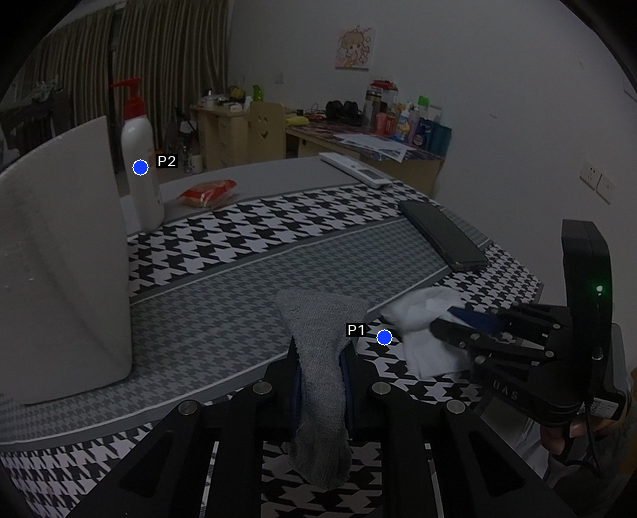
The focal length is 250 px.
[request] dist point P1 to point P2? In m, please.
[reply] 0.309 m
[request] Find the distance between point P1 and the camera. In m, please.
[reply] 0.192 m
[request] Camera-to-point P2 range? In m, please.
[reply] 0.200 m
